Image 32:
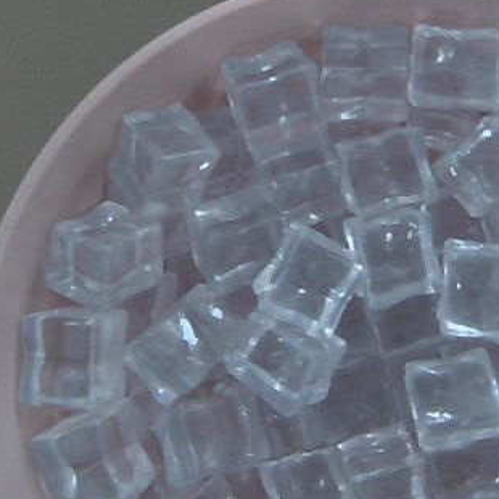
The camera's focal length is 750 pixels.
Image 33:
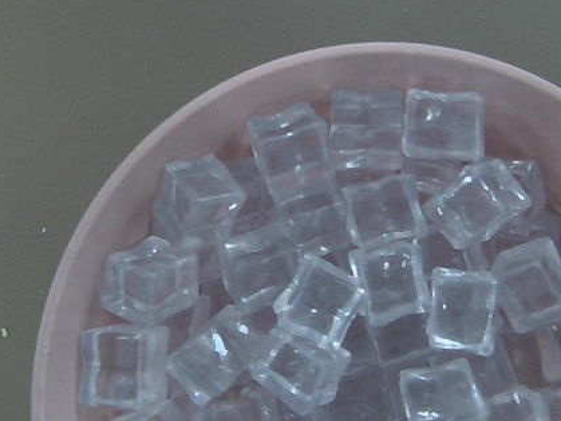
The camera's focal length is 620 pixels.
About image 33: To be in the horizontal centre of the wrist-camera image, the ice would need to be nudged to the right.
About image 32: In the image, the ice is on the left.
